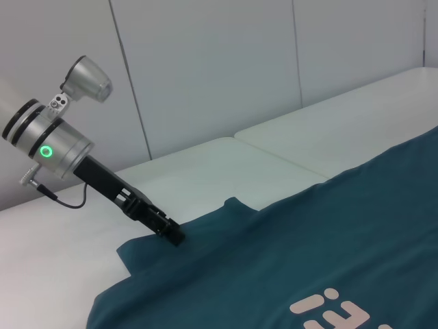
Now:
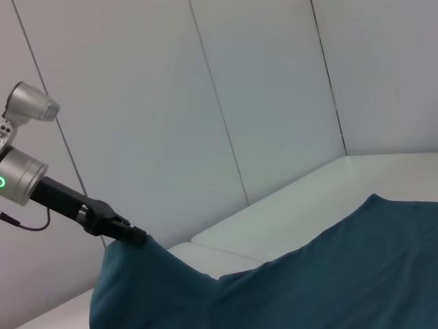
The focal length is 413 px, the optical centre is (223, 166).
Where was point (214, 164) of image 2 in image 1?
[272, 54]
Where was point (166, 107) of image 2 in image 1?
out of view
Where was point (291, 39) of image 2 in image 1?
out of view
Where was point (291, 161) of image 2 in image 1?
[359, 64]
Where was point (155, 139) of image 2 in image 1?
[210, 14]
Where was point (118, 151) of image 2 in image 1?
[167, 22]
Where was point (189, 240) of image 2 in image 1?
[232, 136]
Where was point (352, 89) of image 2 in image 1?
out of view
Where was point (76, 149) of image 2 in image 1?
[121, 12]
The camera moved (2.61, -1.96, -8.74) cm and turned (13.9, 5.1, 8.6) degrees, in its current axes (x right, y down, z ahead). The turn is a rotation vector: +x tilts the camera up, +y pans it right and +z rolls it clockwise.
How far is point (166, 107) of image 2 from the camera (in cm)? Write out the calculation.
Match in image 1: out of view, so can't triangulate
Depth ≈ 97.7 cm
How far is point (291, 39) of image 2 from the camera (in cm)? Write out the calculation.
Match in image 1: out of view, so can't triangulate
Depth ≈ 118.2 cm
